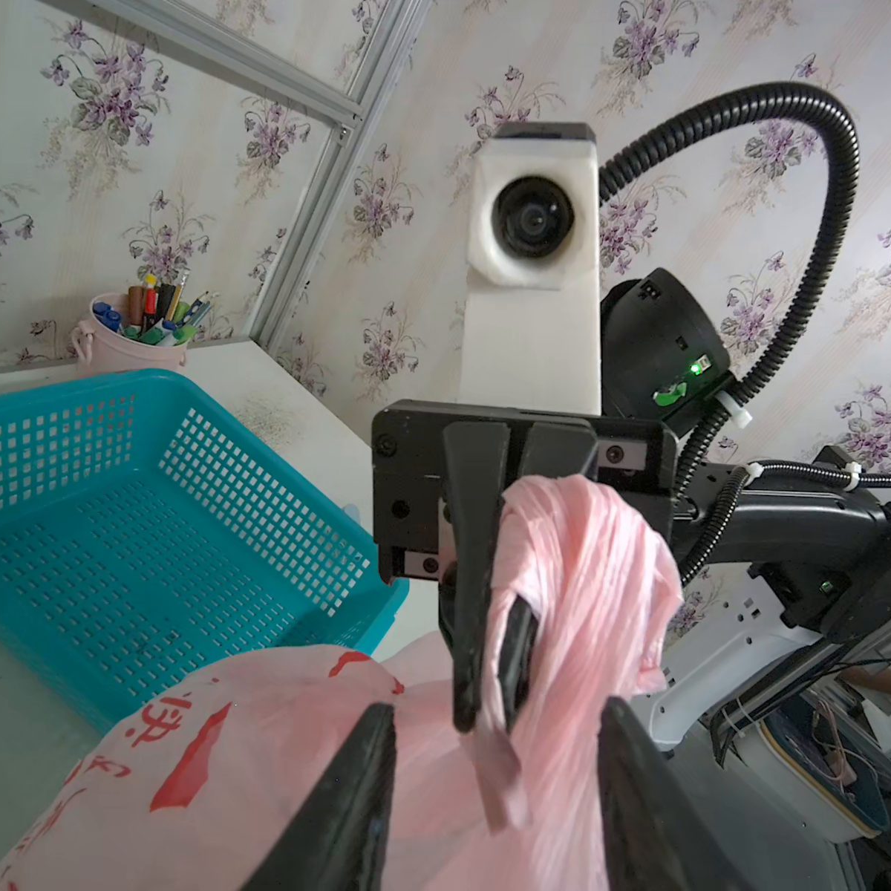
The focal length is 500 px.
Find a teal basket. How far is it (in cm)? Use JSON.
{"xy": [99, 511], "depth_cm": 49.1}
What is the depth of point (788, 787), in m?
0.804
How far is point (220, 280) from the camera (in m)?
0.783
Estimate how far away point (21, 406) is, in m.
0.411
